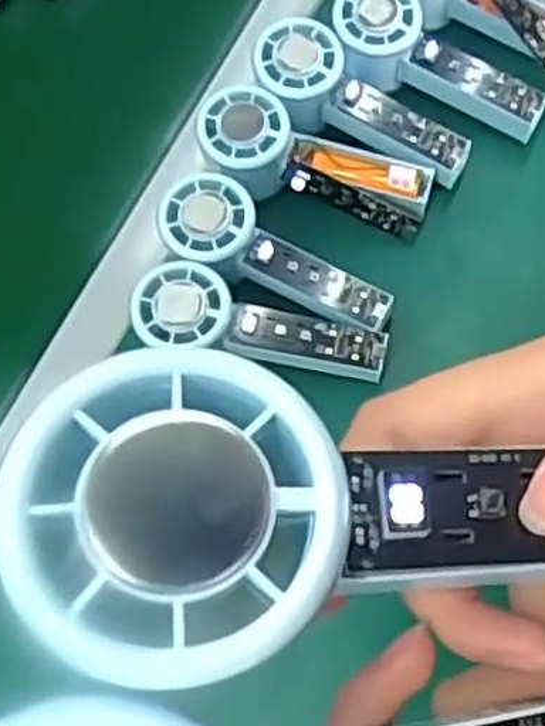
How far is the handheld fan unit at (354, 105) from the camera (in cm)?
61.3
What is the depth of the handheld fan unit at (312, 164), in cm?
59.4
